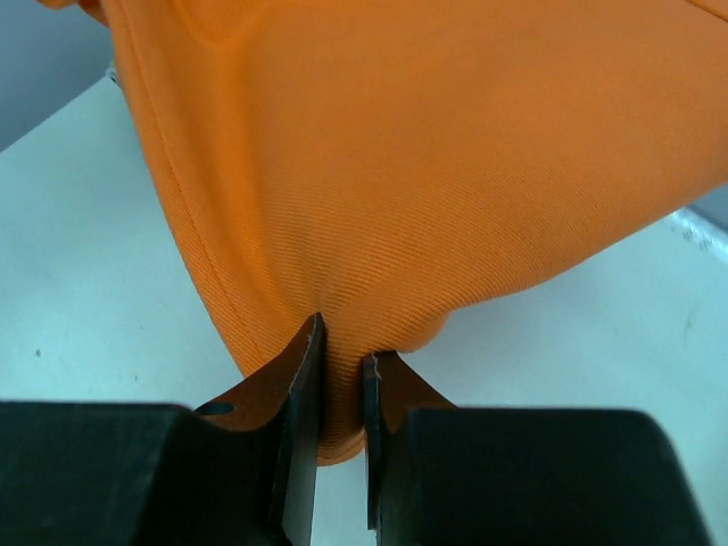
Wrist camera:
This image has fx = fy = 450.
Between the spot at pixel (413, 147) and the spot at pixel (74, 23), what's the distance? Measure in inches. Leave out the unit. 22.8
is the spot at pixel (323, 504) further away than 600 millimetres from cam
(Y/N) N
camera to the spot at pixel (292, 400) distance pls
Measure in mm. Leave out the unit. 80
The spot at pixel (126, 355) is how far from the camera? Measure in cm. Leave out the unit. 40.6
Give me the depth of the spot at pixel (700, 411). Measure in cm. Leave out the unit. 34.1
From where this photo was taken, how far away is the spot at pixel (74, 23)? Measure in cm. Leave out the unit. 52.8
